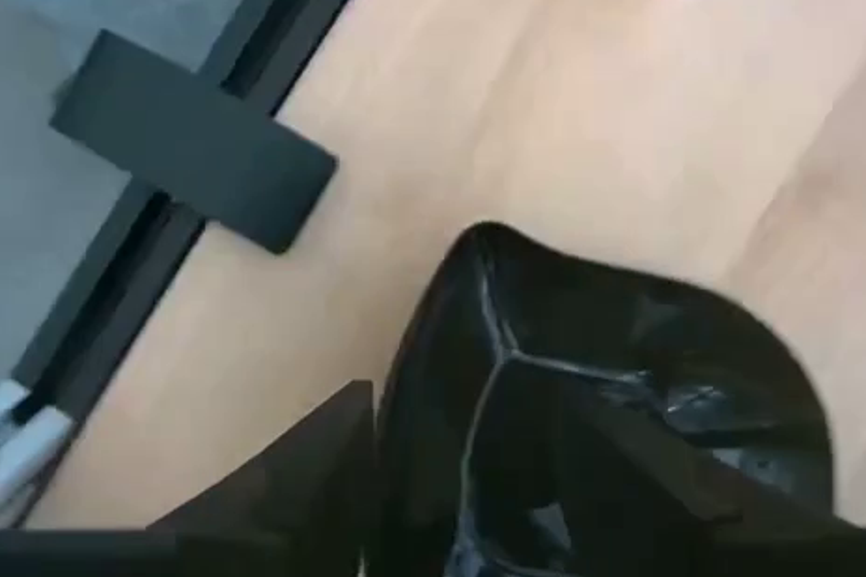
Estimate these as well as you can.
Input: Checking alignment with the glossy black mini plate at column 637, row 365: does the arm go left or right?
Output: right
